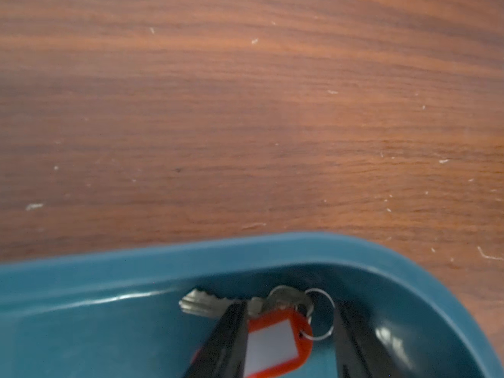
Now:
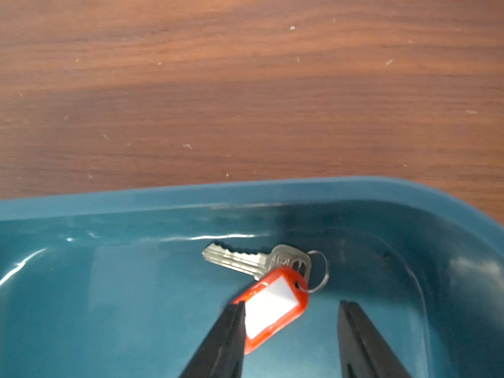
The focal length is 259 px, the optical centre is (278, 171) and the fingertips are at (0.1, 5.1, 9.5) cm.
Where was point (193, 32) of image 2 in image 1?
out of view
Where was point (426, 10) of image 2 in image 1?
out of view
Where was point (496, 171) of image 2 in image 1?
[356, 145]
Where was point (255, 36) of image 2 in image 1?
out of view
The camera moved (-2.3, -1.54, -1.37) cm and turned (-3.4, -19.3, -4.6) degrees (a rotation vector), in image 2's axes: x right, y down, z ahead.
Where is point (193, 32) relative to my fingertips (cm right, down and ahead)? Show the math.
In image 1: out of view, so can't triangulate
Depth ≈ 15.8 cm
Right of the camera ≈ -5.2 cm
Down from the camera ≈ -8.0 cm
From the fingertips = (right, down, depth) - fingertips = (-5.2, -8.0, 15.8) - (0.1, 5.1, 9.5) = (-5.3, -13.1, 6.3) cm
Is that point where the fingertips would close? no
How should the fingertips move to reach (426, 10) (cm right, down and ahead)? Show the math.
In image 1: out of view, so can't triangulate
Depth ≈ 14.7 cm
Right of the camera ≈ 8.4 cm
Down from the camera ≈ -8.6 cm
From the fingertips = (right, down, depth) - fingertips = (8.4, -8.6, 14.7) - (0.1, 5.1, 9.5) = (8.3, -13.7, 5.2) cm
Is that point where the fingertips would close? no
